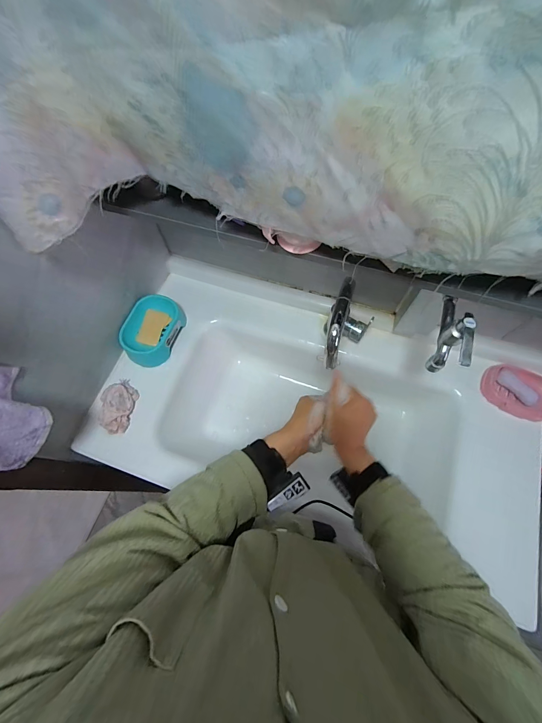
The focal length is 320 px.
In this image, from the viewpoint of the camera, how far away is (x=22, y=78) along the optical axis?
1.040 feet

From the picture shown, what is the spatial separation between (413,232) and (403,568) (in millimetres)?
389

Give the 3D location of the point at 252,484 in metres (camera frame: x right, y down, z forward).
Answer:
(-0.025, 0.164, 0.424)

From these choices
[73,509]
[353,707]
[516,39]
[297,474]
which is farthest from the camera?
[73,509]

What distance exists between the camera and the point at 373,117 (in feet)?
0.87

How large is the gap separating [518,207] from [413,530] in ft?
1.20

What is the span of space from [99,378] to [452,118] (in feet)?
2.40

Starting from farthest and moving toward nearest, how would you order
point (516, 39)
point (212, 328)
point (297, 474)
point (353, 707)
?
1. point (212, 328)
2. point (297, 474)
3. point (353, 707)
4. point (516, 39)

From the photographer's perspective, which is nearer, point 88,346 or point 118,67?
point 118,67

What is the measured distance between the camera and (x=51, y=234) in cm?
41.4

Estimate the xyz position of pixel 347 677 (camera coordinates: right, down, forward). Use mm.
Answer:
(59, 247, 248)

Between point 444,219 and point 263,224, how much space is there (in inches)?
8.21

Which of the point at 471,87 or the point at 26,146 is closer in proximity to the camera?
the point at 471,87

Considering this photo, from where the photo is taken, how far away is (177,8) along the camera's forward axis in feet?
0.82

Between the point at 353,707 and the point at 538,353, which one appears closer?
the point at 353,707

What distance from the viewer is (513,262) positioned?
12.52 inches

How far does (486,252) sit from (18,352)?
655 mm

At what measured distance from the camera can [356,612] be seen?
0.33m

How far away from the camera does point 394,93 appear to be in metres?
0.25

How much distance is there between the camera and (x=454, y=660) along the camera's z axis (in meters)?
0.30

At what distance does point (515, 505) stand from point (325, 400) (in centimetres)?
44.1

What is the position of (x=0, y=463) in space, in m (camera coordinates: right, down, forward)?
(-0.392, 0.147, 0.460)

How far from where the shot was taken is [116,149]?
1.355ft
